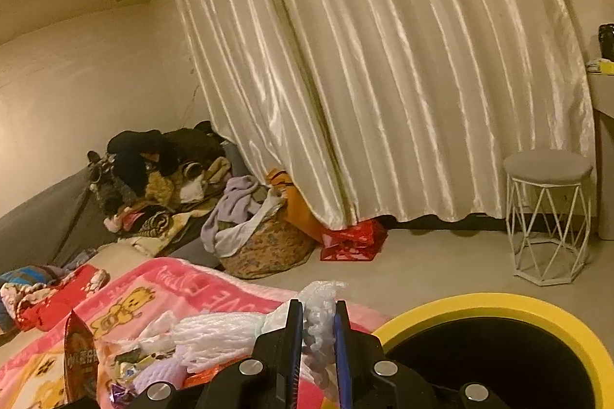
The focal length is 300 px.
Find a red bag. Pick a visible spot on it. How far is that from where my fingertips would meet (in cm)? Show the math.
Where the fingertips would meet: at (320, 319), depth ≈ 12.9 cm
Red bag: at (358, 243), depth ≈ 154.9 cm
Forward = object depth - fingertip depth = 154.9 - 12.9 = 142.0 cm
Right of the fingertips ≈ 20.9 cm
Down from the fingertips ≈ -0.5 cm
Total distance = √(forward² + right² + down²) = √(142.0² + 20.9² + (-0.5)²) = 143.5 cm
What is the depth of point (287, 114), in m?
1.459
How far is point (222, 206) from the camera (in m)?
1.605
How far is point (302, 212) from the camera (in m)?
1.574
